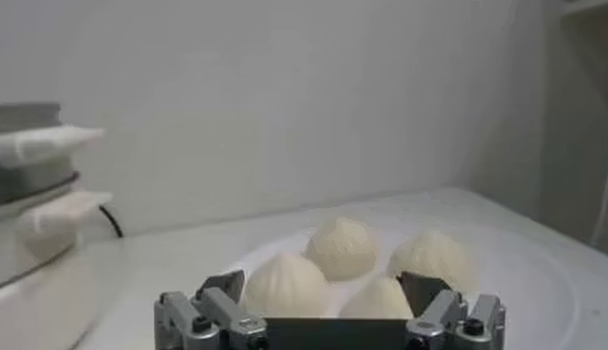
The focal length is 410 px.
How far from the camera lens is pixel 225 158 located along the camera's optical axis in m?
0.67

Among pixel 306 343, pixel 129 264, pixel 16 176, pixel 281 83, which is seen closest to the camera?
pixel 306 343

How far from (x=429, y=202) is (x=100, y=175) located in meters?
0.53

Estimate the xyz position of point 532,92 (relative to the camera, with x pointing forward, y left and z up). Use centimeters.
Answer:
(70.9, -39.5, 14.3)

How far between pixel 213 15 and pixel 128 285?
0.39 m

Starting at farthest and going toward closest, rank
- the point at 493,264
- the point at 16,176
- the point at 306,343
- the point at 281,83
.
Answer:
the point at 281,83 > the point at 493,264 > the point at 16,176 > the point at 306,343

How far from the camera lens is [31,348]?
1.029ft

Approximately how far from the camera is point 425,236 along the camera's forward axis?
355 millimetres

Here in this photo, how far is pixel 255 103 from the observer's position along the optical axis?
65.0cm

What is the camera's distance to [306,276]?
340 millimetres

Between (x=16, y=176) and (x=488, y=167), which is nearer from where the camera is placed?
(x=16, y=176)

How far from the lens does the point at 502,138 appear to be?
0.72m

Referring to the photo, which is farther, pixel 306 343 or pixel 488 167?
pixel 488 167

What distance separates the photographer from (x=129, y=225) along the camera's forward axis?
2.169ft

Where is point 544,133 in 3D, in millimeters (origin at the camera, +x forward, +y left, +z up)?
(731, -430, 74)

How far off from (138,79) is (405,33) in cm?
42.2

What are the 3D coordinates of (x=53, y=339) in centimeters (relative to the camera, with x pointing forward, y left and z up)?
(33.1, 20.5, -13.4)

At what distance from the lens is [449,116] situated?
697mm

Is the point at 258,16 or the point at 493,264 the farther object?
the point at 258,16

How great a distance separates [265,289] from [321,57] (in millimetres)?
423

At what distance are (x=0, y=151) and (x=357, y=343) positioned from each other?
11.18 inches

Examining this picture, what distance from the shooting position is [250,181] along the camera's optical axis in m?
0.68

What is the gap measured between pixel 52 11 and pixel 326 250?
511mm
